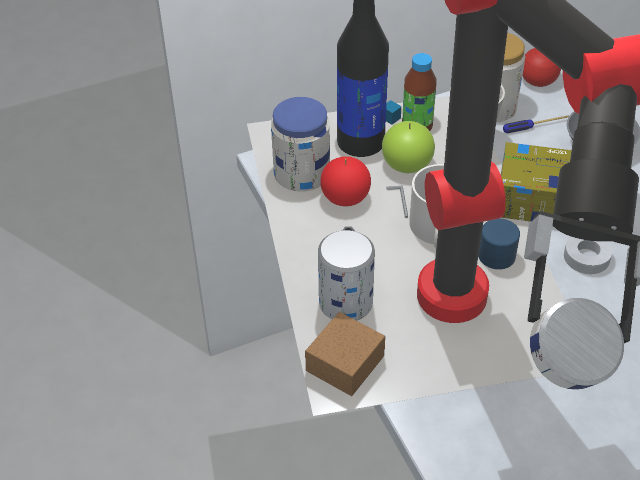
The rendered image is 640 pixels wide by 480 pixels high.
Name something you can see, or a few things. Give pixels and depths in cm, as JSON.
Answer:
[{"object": "bottle", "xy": [420, 91], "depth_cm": 160.7}]

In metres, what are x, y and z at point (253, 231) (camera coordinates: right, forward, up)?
(-0.146, 2.292, 0.019)

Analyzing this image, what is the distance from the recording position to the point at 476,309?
1.396m

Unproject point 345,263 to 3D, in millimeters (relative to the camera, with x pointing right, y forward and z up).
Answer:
(33, 1337, -30)

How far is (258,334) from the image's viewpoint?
8.373 feet

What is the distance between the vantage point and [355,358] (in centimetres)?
131.5

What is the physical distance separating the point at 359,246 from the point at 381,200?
8.97 inches

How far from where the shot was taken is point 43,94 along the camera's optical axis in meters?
3.229

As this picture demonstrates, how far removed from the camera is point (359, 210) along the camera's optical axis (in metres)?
1.557

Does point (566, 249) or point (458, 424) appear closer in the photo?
point (458, 424)

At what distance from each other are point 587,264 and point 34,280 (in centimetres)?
167.8

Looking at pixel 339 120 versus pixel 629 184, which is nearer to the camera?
pixel 629 184

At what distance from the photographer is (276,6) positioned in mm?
1905

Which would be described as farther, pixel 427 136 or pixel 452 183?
pixel 427 136

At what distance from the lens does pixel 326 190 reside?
1530mm

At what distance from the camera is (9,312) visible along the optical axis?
2635mm

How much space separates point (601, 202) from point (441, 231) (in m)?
0.333

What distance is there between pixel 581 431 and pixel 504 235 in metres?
0.297
